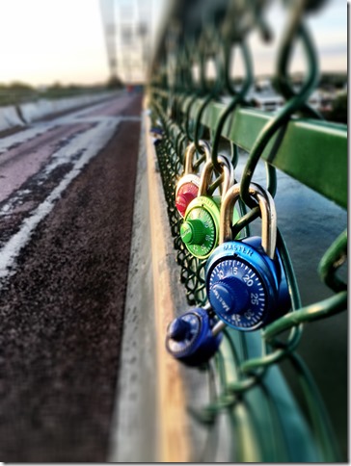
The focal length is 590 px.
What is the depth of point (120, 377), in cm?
41.8
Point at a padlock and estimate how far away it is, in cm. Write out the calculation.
Location: (248, 270)
Edge pixels: (248, 329), (250, 185)
Size in the image = sqrt((250 - 248)^2 + (329 - 185)^2) = 144 px
Physical size ≈ 8.2 cm
Depth = focal length * physical size / size in the image = 590 * 8.2 / 144 = 33.6 cm
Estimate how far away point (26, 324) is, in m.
0.498
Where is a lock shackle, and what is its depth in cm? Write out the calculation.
Location: (264, 212)
Edge pixels: (227, 194), (276, 239)
Size in the image = sqrt((276 - 227)^2 + (239 - 194)^2) = 67 px
Physical size ≈ 3.8 cm
Depth = focal length * physical size / size in the image = 590 * 3.8 / 67 = 33.5 cm
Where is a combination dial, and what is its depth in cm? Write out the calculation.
Location: (237, 294)
Edge pixels: (223, 260), (253, 328)
Size in the image = sqrt((253 - 223)^2 + (328 - 260)^2) = 74 px
Physical size ≈ 4.3 cm
Depth = focal length * physical size / size in the image = 590 * 4.3 / 74 = 34.3 cm
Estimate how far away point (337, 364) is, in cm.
44.4
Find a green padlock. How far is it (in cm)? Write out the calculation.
Location: (206, 212)
Edge pixels: (194, 255), (223, 156)
Size in the image = sqrt((223 - 194)^2 + (255 - 156)^2) = 103 px
Physical size ≈ 7.2 cm
Depth = focal length * physical size / size in the image = 590 * 7.2 / 103 = 41.2 cm
